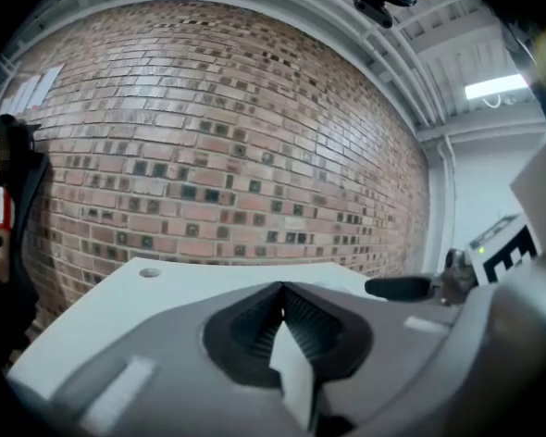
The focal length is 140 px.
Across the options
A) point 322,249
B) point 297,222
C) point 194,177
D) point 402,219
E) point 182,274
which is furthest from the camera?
point 402,219

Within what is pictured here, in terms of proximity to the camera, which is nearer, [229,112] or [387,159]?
[229,112]

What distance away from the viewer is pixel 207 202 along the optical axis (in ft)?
1.363

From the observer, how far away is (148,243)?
13.71 inches

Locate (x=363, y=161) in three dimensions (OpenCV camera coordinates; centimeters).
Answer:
(53.0, -33.2, 69.5)

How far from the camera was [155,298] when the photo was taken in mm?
199

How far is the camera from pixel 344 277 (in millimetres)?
442

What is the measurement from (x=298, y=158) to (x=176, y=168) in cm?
44.4

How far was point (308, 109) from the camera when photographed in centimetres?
53.3

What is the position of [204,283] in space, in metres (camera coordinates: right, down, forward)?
(-0.163, 0.158, 0.300)

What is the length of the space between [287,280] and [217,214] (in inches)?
11.70

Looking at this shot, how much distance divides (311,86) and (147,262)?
39.35 inches

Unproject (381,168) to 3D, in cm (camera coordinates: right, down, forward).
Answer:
(75.7, -34.7, 78.7)

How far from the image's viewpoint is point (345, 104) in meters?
0.629

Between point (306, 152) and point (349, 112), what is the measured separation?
1.580ft

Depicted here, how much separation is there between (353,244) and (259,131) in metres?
0.724

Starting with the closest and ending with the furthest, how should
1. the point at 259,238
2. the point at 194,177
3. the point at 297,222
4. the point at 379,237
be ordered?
the point at 194,177, the point at 259,238, the point at 297,222, the point at 379,237

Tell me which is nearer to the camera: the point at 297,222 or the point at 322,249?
the point at 297,222

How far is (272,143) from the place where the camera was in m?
0.482

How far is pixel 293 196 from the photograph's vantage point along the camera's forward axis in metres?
0.532

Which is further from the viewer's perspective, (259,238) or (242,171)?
(259,238)

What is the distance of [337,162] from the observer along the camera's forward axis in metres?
0.611

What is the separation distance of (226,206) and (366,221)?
29.98 inches
